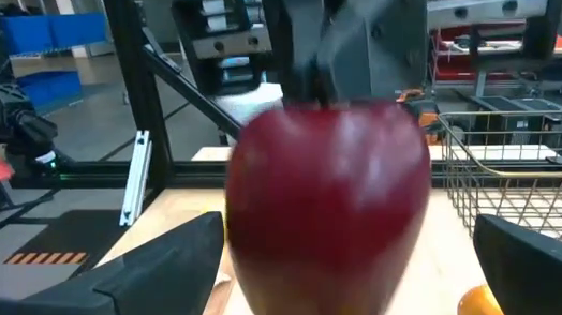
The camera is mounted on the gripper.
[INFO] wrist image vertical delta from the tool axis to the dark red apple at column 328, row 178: 0.8 inches up
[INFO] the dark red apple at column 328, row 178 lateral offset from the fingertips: 0.3 inches left
